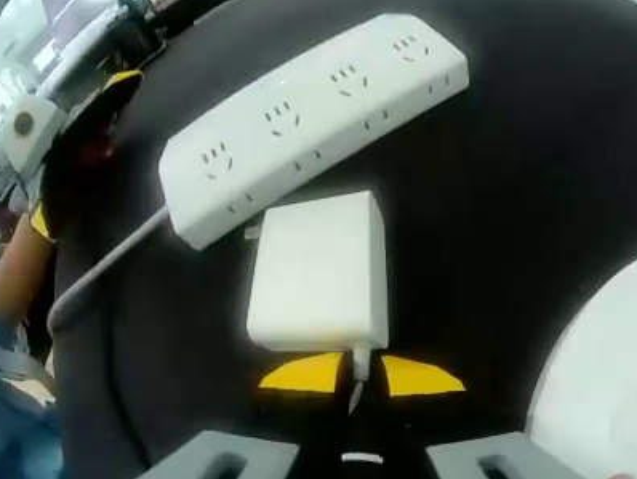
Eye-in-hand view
(1) What's the camera's distance to the adapter plug at 317,266 in centimeters? Roughly is fine.
Solution: 13 centimetres.
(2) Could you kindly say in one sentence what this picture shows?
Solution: It shows a yellow-tipped gripper at the cable end of a white charger, which lies beside a white power strip on a dark surface.
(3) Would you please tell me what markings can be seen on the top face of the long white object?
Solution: It has groups of dark, narrow socket slots spaced along its length.
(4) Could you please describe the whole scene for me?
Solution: A white power strip and a white, boxy charger lie on a dark surface, with a gripper that has yellow tips reaching in from the bottom edge around the charger's cable. Part of a round white object shows at the right edge. At the left, there is a blurry, cluttered background with part of a person's arm and another yellow-tipped device.
